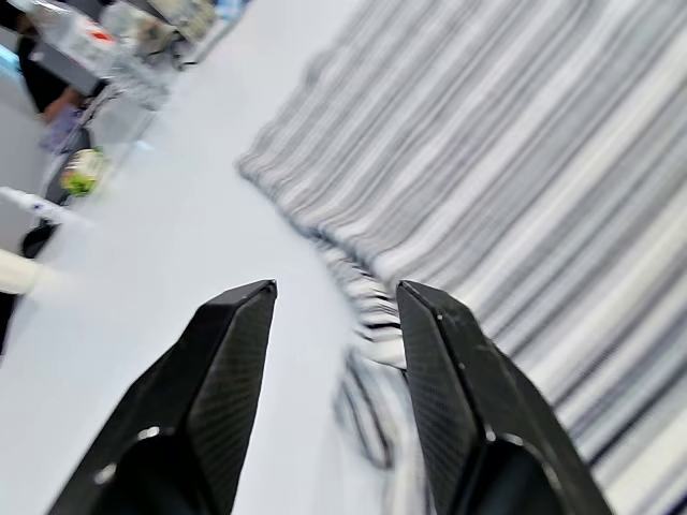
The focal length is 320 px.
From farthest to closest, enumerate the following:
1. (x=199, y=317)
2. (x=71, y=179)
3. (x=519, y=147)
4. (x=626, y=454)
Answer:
1. (x=71, y=179)
2. (x=519, y=147)
3. (x=626, y=454)
4. (x=199, y=317)

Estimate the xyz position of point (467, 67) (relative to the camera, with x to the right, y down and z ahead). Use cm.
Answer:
(8.0, -13.6, 21.3)

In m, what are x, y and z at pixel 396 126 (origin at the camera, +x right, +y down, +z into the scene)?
(0.036, -0.105, 0.230)

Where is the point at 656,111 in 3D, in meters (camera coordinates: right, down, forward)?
(0.136, -0.071, 0.140)

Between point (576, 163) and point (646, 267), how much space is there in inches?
2.26

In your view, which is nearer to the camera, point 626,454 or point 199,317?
point 199,317

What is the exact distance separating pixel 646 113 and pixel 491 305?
0.108 meters

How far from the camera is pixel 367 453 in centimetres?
15.3

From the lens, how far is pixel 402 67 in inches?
9.90

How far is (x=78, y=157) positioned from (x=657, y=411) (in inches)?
35.39

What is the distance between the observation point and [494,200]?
168 mm

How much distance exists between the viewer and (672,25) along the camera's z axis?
0.147 meters

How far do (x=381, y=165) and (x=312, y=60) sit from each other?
7.30 inches

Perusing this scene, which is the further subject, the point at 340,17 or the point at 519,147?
the point at 340,17

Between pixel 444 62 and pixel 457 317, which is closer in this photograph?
pixel 457 317

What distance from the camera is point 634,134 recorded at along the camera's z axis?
0.141 metres

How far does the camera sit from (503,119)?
18.3 cm

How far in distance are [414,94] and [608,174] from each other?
0.459ft

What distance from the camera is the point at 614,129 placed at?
0.482ft

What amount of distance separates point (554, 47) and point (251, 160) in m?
0.254

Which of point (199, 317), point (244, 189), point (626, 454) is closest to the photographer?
point (199, 317)

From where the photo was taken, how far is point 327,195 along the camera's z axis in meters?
0.243

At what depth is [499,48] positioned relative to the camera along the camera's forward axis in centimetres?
20.3
